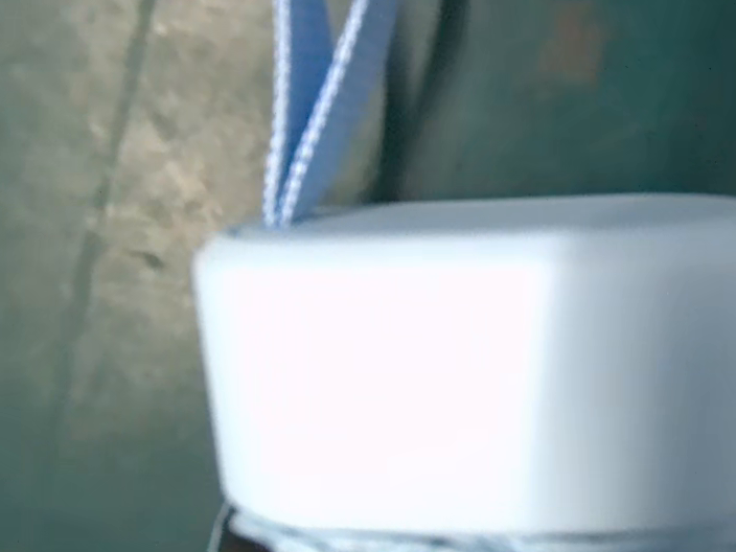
Check whether the distance from the camera to pixel (399, 92) exceeds 4 cm. -> Yes.
Pixel (341, 313) further away than pixel (583, 163)? -> No.
Tell me which of pixel (185, 482) and pixel (284, 547) is more distant from the lens. -> pixel (185, 482)
How much farther off is pixel (381, 208) than pixel (291, 395)? (Unit: cm) Roughly is fine. Number only. -> 2
How far do you reckon pixel (583, 163) is from pixel (185, 482)? (Unit: cm) Roughly is fine. Number only. -> 6
